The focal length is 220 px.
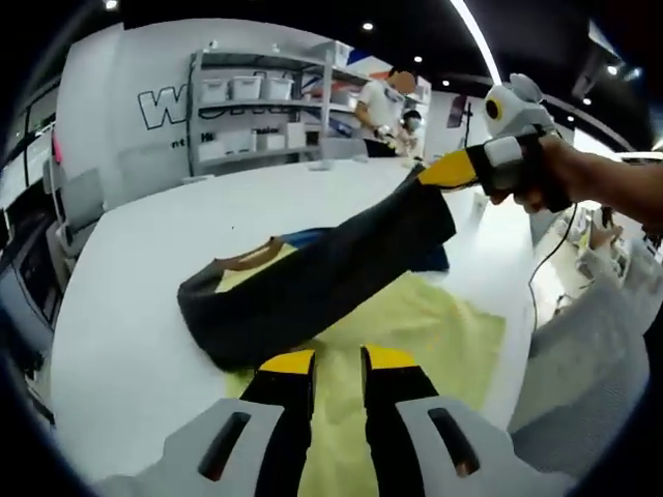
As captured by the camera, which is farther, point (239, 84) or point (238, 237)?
point (239, 84)

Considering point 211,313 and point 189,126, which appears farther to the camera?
point 189,126

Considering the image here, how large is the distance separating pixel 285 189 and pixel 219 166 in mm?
1919

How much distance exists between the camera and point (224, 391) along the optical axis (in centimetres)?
16.6

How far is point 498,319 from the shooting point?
262 millimetres

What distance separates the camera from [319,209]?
1.902ft

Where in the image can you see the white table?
(136,311)

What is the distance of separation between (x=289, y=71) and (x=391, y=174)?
2552 millimetres

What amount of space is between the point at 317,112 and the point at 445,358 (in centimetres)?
341.4

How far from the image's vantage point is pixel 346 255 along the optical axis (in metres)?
0.18

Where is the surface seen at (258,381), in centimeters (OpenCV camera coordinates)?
(-3.1, 5.4, 7.3)

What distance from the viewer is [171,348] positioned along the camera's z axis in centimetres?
19.2

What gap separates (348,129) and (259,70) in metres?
1.87

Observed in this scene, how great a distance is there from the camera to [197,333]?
0.20 m

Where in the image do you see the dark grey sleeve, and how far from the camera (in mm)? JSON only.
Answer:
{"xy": [311, 285], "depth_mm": 180}

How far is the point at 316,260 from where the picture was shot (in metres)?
0.18

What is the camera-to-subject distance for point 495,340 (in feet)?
0.76

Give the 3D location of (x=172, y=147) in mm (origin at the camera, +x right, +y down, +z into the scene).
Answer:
(-1806, -1116, 1745)

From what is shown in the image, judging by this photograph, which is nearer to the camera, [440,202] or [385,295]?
[440,202]
